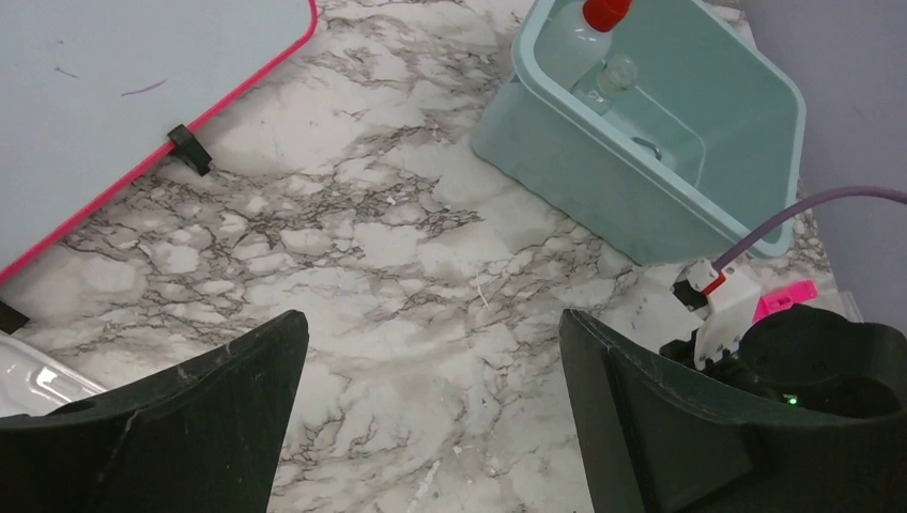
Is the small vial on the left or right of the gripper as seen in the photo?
right
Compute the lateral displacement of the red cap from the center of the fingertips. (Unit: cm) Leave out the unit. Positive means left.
-13.7
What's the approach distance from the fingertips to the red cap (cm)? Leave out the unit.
33.7
